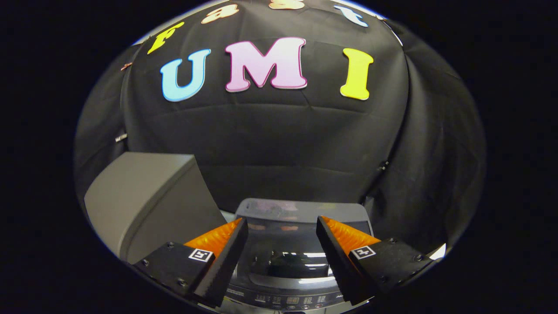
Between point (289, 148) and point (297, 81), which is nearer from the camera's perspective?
point (297, 81)

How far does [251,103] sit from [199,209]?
53.7cm

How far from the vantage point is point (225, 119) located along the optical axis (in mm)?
628

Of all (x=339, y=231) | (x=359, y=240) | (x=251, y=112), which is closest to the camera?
(x=359, y=240)

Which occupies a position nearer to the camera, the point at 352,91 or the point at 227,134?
the point at 352,91

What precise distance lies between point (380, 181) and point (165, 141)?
1.486 metres

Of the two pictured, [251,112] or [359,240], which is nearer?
[359,240]

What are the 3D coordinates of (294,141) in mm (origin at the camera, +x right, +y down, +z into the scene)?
(57, -100, 691)

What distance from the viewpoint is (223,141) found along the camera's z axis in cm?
69.3

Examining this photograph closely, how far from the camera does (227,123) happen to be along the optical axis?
25.15 inches

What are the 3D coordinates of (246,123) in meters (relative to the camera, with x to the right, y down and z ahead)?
(-0.178, -0.200, 0.640)

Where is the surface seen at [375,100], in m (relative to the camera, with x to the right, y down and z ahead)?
(0.480, -0.347, 0.543)

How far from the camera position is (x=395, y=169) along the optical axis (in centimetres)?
63.8

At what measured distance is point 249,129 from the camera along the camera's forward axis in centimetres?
65.7

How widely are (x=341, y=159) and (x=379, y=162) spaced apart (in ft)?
0.932

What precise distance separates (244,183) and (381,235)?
104.3 centimetres

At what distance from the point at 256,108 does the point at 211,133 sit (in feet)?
0.963

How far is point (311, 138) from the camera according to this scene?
0.678 metres

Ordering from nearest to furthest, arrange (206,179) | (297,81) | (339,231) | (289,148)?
(339,231) < (297,81) < (289,148) < (206,179)

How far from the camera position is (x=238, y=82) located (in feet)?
1.720

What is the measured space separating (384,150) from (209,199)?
917mm

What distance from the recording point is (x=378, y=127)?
0.622 metres

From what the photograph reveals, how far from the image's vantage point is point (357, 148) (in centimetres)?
70.0
